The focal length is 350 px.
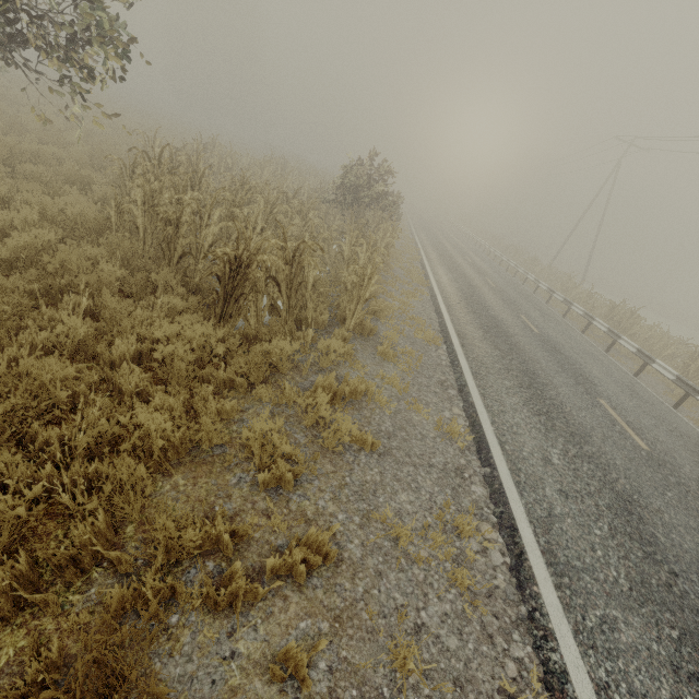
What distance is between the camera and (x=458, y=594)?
3240 mm

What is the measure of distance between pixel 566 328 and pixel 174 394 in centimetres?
1573

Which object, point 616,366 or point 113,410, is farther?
point 616,366

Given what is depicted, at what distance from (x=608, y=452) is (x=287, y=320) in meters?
6.17

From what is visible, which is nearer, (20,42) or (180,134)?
(20,42)

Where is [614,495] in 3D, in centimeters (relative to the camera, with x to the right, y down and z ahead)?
(387, 213, 511)

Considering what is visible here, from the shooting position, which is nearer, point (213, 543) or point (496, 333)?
point (213, 543)

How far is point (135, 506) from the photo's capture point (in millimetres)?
2898

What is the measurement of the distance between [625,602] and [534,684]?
158 cm

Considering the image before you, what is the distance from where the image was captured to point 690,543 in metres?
4.72

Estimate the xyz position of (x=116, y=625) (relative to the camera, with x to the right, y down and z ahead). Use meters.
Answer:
(-1.16, 1.37, 1.74)

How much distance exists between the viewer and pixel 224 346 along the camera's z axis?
514 centimetres

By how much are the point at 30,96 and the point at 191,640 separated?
26395mm

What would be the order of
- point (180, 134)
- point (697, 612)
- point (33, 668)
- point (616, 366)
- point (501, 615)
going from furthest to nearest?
1. point (180, 134)
2. point (616, 366)
3. point (697, 612)
4. point (501, 615)
5. point (33, 668)

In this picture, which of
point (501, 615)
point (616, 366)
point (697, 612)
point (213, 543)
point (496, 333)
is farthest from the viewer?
point (616, 366)

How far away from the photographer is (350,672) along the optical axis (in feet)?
8.10

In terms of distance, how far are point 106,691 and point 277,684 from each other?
100 cm

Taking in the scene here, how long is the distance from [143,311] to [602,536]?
6907mm

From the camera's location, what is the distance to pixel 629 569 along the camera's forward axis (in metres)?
3.96

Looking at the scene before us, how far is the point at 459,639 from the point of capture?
114 inches

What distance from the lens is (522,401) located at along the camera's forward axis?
22.6ft
